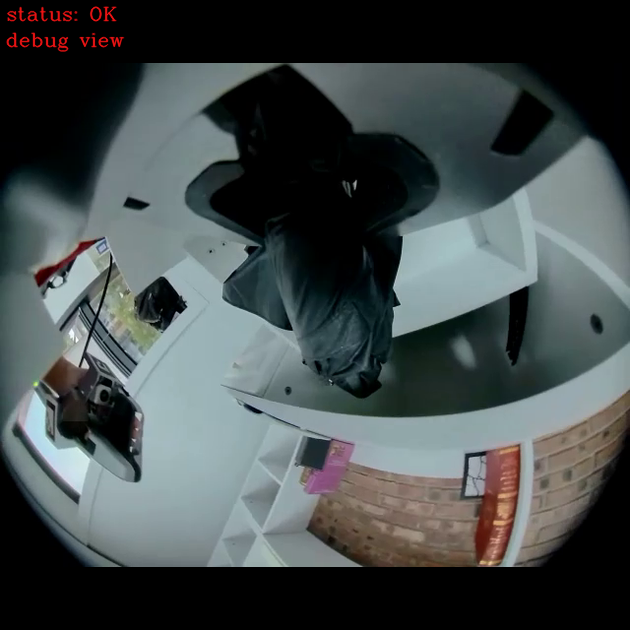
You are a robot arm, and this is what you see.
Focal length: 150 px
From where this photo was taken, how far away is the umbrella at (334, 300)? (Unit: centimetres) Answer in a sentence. Looking through the camera, the umbrella at (334, 300) is about 9.1 centimeters away.
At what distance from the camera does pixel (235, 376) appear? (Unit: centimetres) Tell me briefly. The distance between the lens and pixel (235, 376) is 42.8 centimeters.
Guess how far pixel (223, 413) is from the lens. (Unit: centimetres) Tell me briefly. The camera is separated from pixel (223, 413) by 72.5 centimeters.
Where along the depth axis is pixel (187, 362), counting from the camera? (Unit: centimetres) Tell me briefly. The depth of pixel (187, 362) is 76.1 centimeters.
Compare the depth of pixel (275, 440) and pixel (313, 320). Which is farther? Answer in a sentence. Comparing pixel (313, 320) and pixel (275, 440), the more distant object is pixel (275, 440).
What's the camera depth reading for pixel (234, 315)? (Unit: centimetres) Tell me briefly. The picture puts pixel (234, 315) at a depth of 104.6 centimeters.
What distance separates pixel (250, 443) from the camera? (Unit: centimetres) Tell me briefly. The scene depth at pixel (250, 443) is 70.5 centimeters.
